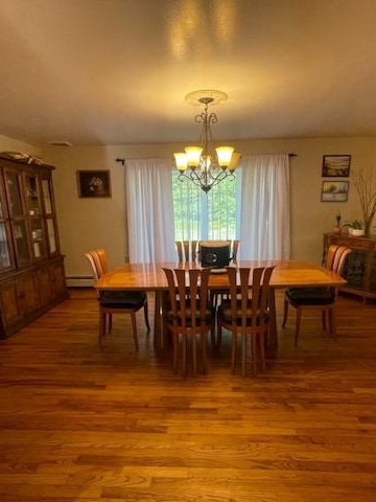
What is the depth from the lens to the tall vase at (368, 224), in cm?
398.8
